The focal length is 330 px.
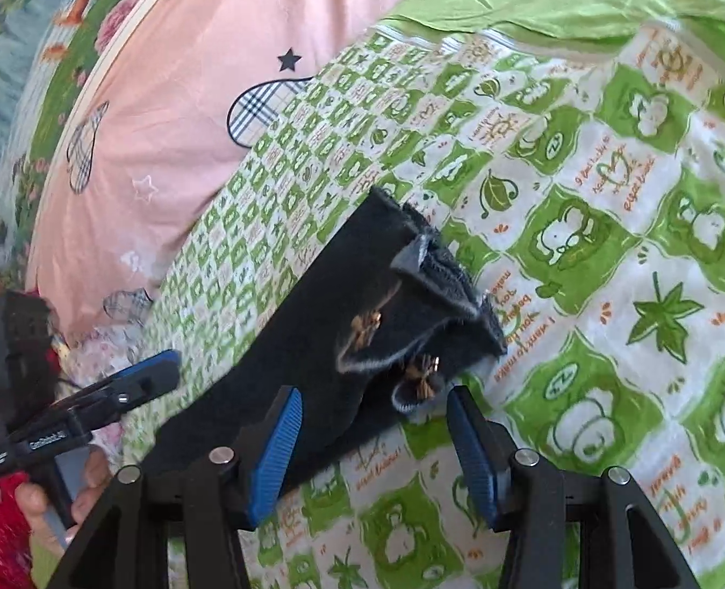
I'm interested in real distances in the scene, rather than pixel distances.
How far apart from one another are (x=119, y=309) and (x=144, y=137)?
43.8 cm

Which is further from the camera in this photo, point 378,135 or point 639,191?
point 378,135

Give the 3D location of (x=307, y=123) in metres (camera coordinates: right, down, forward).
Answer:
(-0.084, -0.258, 0.445)

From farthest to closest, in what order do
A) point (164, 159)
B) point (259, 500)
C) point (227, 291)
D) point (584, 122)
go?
point (164, 159) → point (227, 291) → point (584, 122) → point (259, 500)

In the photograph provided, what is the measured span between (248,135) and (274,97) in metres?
0.09

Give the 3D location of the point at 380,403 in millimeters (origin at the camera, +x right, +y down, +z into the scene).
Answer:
(8, 47, 136)

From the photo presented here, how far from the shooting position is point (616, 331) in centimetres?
8.2

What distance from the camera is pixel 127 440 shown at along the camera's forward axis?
1.796ft

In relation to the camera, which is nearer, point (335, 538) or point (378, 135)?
point (335, 538)

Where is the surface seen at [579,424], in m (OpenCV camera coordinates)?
(0.066, 0.039, 0.079)

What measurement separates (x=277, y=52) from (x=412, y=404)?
61.2cm

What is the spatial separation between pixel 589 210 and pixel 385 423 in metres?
0.12

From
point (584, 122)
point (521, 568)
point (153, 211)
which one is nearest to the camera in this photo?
point (521, 568)

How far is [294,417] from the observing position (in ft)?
0.34

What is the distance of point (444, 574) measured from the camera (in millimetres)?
83

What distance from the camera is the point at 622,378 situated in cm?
7.5

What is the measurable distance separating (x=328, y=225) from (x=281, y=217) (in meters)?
0.16

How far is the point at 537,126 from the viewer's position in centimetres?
13.3

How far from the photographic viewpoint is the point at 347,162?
318 mm

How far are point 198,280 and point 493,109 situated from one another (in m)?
0.51

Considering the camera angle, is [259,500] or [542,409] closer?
[259,500]

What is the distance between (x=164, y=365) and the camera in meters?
0.16

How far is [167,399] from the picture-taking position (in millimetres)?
461
